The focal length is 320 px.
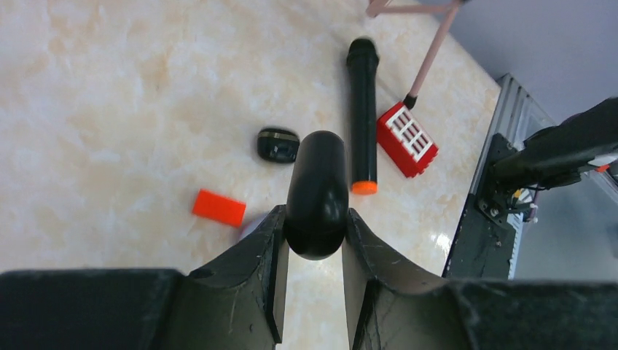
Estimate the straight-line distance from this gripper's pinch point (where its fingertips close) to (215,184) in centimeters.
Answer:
22.2

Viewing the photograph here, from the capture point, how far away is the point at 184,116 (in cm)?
35.1

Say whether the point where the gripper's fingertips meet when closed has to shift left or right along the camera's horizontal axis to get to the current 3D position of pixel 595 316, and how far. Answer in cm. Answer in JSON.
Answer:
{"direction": "right", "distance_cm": 2.8}

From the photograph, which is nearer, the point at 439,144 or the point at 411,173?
the point at 411,173

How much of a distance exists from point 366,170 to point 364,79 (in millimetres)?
142

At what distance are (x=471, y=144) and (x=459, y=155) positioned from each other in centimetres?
5.0

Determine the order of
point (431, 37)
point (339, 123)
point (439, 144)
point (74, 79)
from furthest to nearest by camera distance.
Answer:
point (431, 37), point (439, 144), point (339, 123), point (74, 79)

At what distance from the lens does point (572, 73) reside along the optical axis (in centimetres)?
67.8

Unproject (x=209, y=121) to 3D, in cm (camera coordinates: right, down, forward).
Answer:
(-12.1, -6.2, 36.4)

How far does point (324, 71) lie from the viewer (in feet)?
1.555

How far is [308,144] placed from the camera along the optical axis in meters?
0.143

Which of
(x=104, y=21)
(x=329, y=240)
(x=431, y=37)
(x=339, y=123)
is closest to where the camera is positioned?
(x=329, y=240)

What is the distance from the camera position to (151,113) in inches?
13.23

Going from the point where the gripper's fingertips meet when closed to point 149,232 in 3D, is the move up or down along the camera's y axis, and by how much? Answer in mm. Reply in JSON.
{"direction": "down", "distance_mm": 36}

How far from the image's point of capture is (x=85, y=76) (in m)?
0.317

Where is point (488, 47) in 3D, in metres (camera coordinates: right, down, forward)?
(0.403, -0.294, 0.721)

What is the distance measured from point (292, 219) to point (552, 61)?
0.816 m

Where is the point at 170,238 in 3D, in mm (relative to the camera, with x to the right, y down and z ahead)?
(-140, 61, 306)

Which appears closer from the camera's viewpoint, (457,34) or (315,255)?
(315,255)

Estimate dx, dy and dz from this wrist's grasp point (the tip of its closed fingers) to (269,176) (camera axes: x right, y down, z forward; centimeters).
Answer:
(-5.3, -1.7, 22.6)

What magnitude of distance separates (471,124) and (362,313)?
2.039 feet

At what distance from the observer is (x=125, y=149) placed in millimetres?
313

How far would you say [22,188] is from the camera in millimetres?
266

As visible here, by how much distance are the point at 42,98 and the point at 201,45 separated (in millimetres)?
175

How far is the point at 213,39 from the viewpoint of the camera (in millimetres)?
402

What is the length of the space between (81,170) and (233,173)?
14.2 cm

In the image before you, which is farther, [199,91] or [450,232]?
[450,232]
